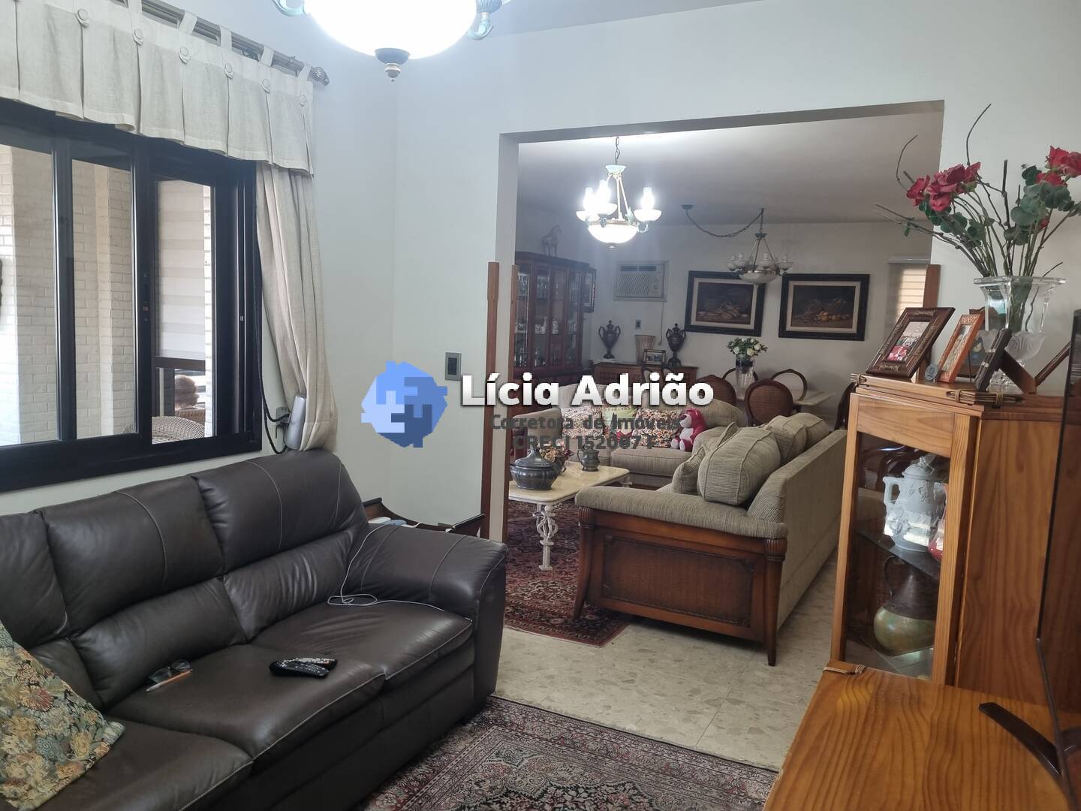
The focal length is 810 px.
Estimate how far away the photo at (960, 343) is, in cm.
232.2
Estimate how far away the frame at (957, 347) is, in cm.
232.2
